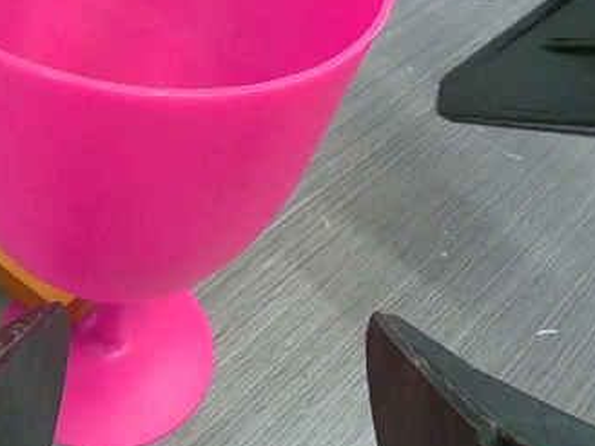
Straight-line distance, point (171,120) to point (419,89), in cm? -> 28.5 centimetres.
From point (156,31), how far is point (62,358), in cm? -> 8.1 centimetres.
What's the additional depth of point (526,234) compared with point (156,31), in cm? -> 15.5 centimetres.
